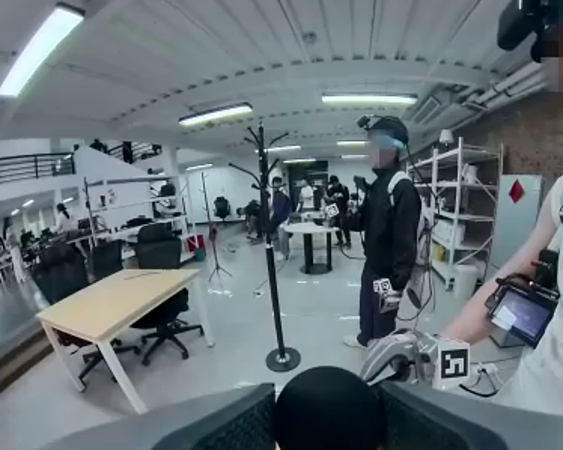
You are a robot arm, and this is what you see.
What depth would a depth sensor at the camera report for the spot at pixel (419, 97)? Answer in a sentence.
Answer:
Looking through the camera, the spot at pixel (419, 97) is about 3.24 meters away.
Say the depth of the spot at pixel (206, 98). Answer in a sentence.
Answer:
In camera coordinates, the spot at pixel (206, 98) has a depth of 3.07 meters.
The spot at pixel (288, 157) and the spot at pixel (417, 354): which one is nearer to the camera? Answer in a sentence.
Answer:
Out of the spot at pixel (288, 157) and the spot at pixel (417, 354), closest to the camera is the spot at pixel (417, 354).
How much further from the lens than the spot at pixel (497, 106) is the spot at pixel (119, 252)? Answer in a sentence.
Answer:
The depth gap between the spot at pixel (497, 106) and the farther spot at pixel (119, 252) is 1.03 meters.
